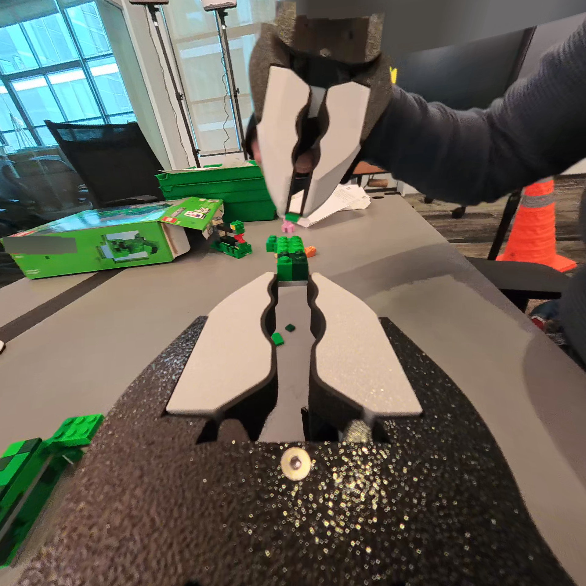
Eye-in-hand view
- Please compute the straight-line distance between the tile seen at (291, 217) and the green Lego box seen at (95, 241). Give it in cm.
- 43.1 cm
- Now find how far the point at (361, 190) is from the point at (457, 263). Give it in cm.
- 32.4 cm
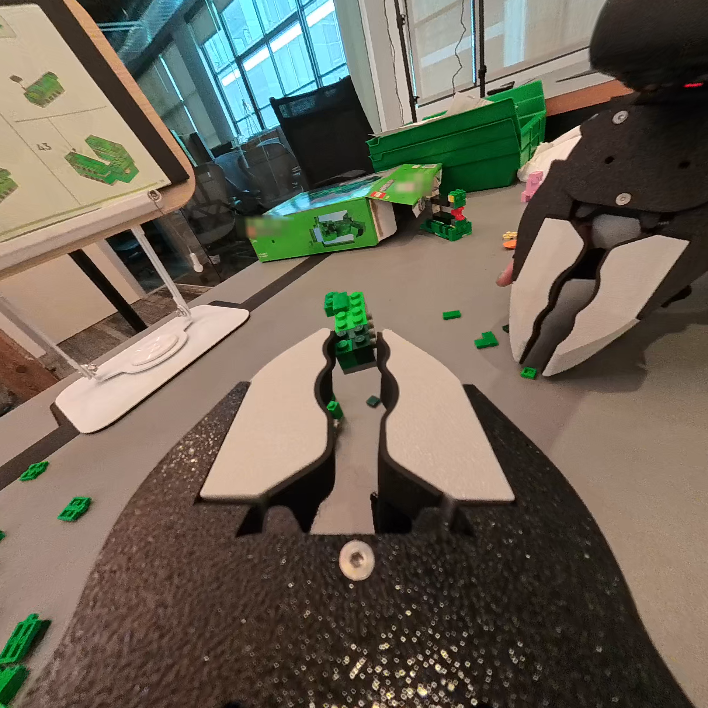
- Please compute the straight-line distance between the instruction booklet seen at (57, 134) and the small built model seen at (448, 218). Give it in cm.
- 44.8 cm
- Now find how far the tile seen at (528, 372) is from the point at (128, 23). Give it in cm.
- 639.6 cm
